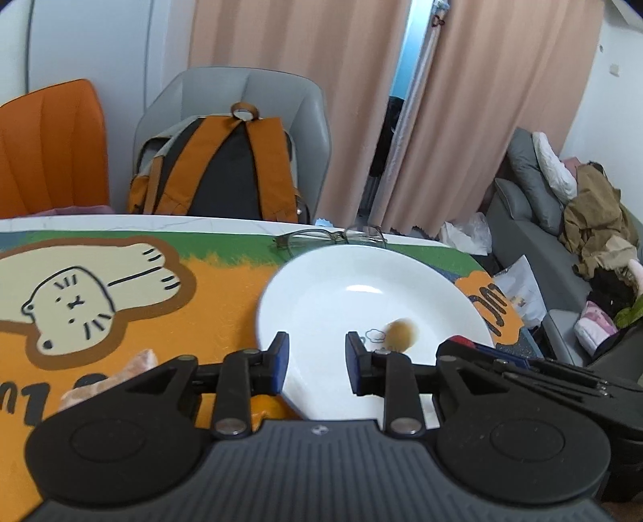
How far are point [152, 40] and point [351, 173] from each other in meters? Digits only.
1.130

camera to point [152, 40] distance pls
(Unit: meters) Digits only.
0.565

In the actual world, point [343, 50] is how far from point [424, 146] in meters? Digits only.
0.650

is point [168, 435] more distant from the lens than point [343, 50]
No.

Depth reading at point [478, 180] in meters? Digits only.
1.638

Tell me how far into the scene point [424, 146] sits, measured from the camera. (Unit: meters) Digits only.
1.405

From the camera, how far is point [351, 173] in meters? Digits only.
1.481

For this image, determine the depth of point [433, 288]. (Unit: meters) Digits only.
0.284

